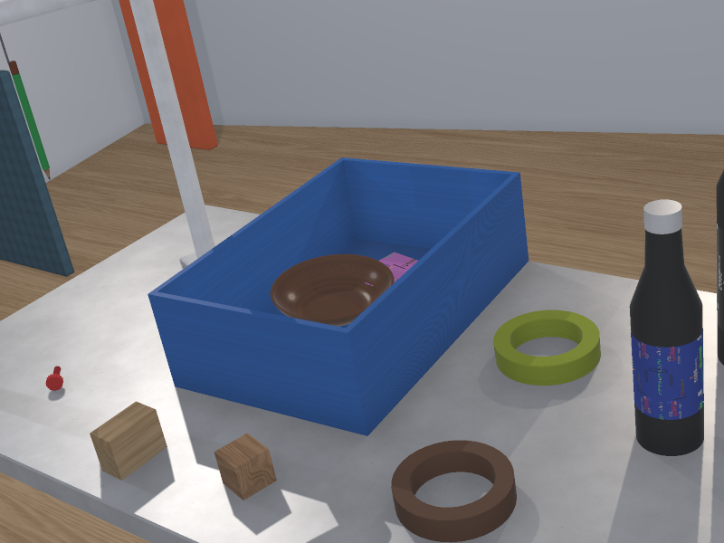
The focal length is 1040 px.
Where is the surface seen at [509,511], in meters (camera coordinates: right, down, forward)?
(0.126, 0.205, 0.886)

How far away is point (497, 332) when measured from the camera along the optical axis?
110.9 centimetres

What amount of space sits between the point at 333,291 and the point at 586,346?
1.021 ft

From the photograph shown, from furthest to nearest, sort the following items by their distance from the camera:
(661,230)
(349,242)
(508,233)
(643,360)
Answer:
1. (349,242)
2. (508,233)
3. (643,360)
4. (661,230)

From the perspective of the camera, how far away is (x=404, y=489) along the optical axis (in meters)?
0.905

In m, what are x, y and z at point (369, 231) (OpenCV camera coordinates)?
(0.010, -0.055, 1.404)

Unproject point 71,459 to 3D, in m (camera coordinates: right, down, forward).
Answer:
(-0.301, 0.194, 1.070)

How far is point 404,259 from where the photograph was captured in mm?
1249

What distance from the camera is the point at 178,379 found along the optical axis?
115.3 centimetres

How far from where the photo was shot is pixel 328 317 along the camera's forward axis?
1.170 meters

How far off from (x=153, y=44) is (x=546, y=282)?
0.546 metres

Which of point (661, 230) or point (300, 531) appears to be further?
point (300, 531)

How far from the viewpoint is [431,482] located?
945mm

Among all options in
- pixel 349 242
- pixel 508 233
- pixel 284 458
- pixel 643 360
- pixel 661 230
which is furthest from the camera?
pixel 349 242

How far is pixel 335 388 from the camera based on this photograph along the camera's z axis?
1.016 m

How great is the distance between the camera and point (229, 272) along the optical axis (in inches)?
47.49

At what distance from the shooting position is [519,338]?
112.1 cm

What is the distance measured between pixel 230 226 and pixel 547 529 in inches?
31.82

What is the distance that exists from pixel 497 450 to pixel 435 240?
463 mm

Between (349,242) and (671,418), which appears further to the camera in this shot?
(349,242)

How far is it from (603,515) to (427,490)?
158mm

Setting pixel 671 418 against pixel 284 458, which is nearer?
pixel 671 418

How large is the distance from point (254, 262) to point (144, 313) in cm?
18.8
